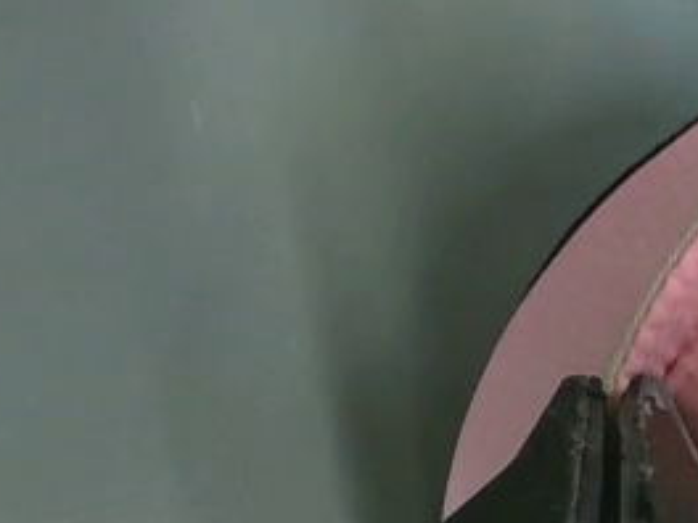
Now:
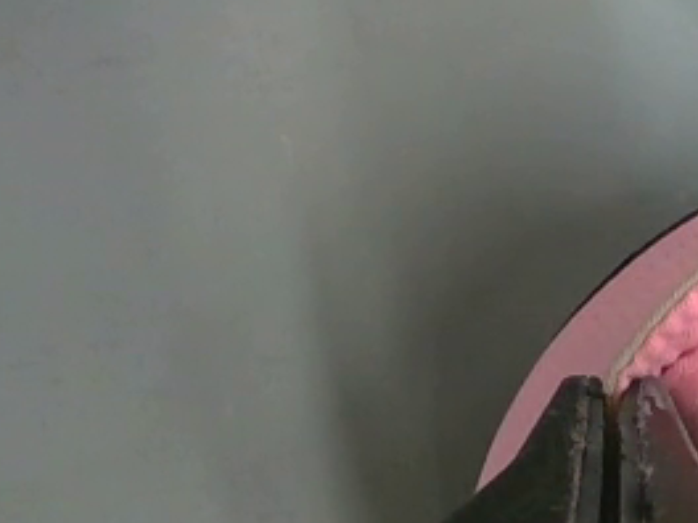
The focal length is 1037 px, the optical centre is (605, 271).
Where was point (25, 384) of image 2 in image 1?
out of view
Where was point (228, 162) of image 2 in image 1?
[134, 128]
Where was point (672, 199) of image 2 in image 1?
[615, 159]
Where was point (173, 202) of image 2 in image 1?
[74, 171]
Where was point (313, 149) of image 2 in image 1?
[226, 113]
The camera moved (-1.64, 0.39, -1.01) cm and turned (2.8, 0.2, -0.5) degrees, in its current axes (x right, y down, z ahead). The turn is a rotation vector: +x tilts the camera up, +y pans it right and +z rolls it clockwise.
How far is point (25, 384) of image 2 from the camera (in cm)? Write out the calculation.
In image 1: out of view, so can't triangulate
Estimated depth ≈ 19.6 cm
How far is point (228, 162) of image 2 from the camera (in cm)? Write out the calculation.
In image 1: (134, 128)
Lens distortion: small
Corrected for the turn = (134, 128) rotated by (-2.8, -0.2, 0.5) degrees = (133, 175)
Shift in x = 133 − 228 = -95 px
Pixels from centre = 133 − 605 = -472 px
Depth = (focal length × move right − pixels from centre × move ahead) / shift = (1037 × (-1.64) − (-472) × (-1.01)) / (-95) = (-1700.68 − 476.72) / (-95) = -2177.4 / (-95) = 22.9 cm
